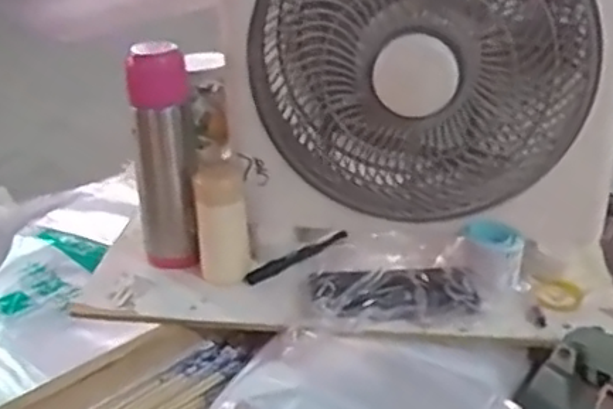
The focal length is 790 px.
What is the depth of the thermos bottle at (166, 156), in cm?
82.9
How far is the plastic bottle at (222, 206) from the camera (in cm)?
82.5
